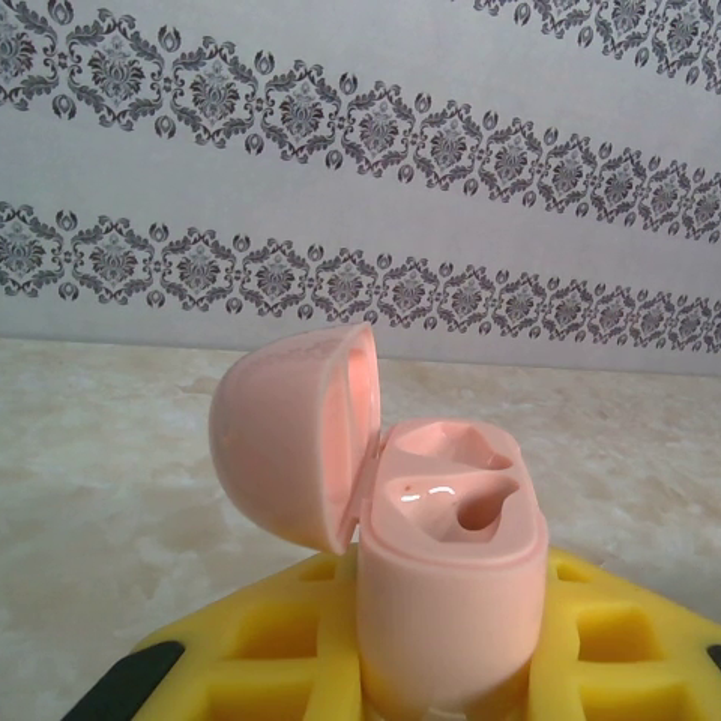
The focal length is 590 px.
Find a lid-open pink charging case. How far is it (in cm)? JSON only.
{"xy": [437, 494], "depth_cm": 7.4}
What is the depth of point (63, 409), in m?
0.394
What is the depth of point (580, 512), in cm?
45.1
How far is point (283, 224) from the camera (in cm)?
46.9
